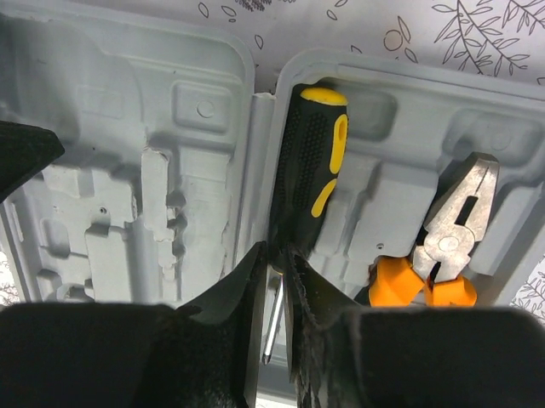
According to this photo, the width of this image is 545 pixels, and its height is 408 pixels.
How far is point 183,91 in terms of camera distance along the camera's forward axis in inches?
5.61

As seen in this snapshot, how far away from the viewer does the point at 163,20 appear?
0.122m

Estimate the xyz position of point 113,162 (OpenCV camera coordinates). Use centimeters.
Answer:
(-7.8, -2.2, 16.0)

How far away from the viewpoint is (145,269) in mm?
188

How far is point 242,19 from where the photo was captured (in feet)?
0.433

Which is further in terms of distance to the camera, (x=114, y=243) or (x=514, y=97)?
(x=114, y=243)

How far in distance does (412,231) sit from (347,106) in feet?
0.202

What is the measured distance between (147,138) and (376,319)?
147 millimetres

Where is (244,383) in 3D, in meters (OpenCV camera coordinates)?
(-0.006, 0.035, 0.066)

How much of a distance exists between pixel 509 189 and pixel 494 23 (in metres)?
0.067

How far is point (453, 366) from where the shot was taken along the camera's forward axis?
30 millimetres

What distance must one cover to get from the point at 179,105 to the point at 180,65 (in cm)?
1.8

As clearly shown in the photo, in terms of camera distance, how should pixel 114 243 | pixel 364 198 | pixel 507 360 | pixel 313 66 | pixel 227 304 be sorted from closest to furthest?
pixel 507 360, pixel 227 304, pixel 313 66, pixel 364 198, pixel 114 243

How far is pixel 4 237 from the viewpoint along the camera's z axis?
0.559 feet

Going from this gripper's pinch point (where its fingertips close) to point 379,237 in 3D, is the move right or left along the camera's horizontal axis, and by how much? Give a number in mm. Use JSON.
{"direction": "right", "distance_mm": 48}

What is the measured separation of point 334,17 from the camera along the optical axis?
5.05 inches

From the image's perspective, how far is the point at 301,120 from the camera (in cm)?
12.4

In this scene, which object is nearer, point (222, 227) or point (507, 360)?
point (507, 360)

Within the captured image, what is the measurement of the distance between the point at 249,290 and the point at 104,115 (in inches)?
4.47

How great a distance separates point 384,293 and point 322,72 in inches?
4.13

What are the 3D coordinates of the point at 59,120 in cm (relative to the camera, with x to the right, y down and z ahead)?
(-10.1, -4.1, 15.4)

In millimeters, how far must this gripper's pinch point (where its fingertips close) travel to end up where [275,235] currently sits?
6

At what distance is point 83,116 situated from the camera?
0.152m

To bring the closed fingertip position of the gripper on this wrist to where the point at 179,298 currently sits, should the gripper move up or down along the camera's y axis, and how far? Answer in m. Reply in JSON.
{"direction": "down", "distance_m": 0.036}

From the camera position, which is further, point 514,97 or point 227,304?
point 514,97

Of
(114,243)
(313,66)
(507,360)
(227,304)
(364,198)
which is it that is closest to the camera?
(507,360)

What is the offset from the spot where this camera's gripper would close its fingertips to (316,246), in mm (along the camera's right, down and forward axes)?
(20, 0, 9)
